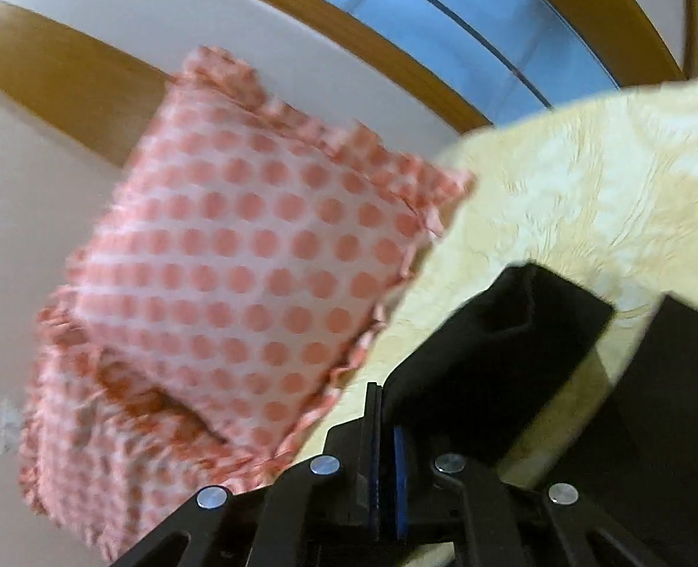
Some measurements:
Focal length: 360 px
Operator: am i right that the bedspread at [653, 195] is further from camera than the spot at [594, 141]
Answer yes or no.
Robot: no
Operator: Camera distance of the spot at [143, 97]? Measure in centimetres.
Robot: 45.5 cm
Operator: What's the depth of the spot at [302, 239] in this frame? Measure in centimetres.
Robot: 37.2 cm
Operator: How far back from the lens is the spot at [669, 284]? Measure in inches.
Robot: 4.9 in
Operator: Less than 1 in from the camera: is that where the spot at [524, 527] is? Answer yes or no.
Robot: no
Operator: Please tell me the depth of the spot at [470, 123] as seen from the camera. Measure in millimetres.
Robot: 597 mm
